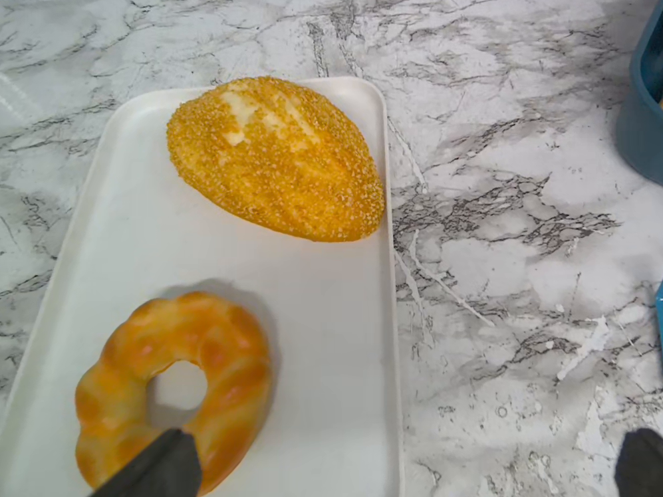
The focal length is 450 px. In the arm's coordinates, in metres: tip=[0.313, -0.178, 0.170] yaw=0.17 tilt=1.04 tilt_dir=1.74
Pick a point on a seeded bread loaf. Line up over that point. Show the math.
Seeded bread loaf: at (274, 159)
Spot straight below the gripper: (400, 478)
Gap right in the image ≈ -0.076 m
Gap up in the image ≈ 0.154 m
Image right, in the arm's axes = (cos(yaw), sin(yaw)) = (cos(0.17), sin(0.17)) = (0.986, 0.169)
Image up, in the arm's axes = (-sin(yaw), cos(yaw)) = (-0.169, 0.986)
Move = gap right * image right + gap up * image up = -0.076 * (0.986, 0.169) + 0.154 * (-0.169, 0.986) = (-0.101, 0.139) m
New position = tip + move = (0.313, -0.178) + (-0.101, 0.139) = (0.212, -0.039) m
Distance to move = sqrt((-0.101)^2 + 0.139^2) = 0.172 m
Lined up already (within 0.02 m)? 0.172 >= 0.02, so no
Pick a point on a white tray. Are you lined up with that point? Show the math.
White tray: at (333, 412)
Spot straight below the gripper: (400, 478)
Gap right in the image ≈ -0.038 m
Gap up in the image ≈ 0.030 m
Image right, in the arm's axes = (cos(yaw), sin(yaw)) = (cos(0.17), sin(0.17)) = (0.986, 0.169)
Image up, in the arm's axes = (-sin(yaw), cos(yaw)) = (-0.169, 0.986)
Move = gap right * image right + gap up * image up = -0.038 * (0.986, 0.169) + 0.030 * (-0.169, 0.986) = (-0.043, 0.023) m
New position = tip + move = (0.313, -0.178) + (-0.043, 0.023) = (0.270, -0.155) m
Distance to move = sqrt((-0.043)^2 + 0.023^2) = 0.049 m
Lined up (within 0.02 m)? 0.049 >= 0.02, so no
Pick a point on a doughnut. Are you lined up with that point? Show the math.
Doughnut: at (174, 384)
Spot straight below the gripper: (400, 478)
Gap right in the image ≈ -0.130 m
Gap up in the image ≈ 0.043 m
Image right, in the arm's axes = (cos(yaw), sin(yaw)) = (cos(0.17), sin(0.17)) = (0.986, 0.169)
Image up, in the arm's axes = (-sin(yaw), cos(yaw)) = (-0.169, 0.986)
Move = gap right * image right + gap up * image up = -0.130 * (0.986, 0.169) + 0.043 * (-0.169, 0.986) = (-0.135, 0.020) m
New position = tip + move = (0.313, -0.178) + (-0.135, 0.020) = (0.178, -0.158) m
Distance to move = sqrt((-0.135)^2 + 0.020^2) = 0.136 m
Lined up (within 0.02 m)? 0.136 >= 0.02, so no
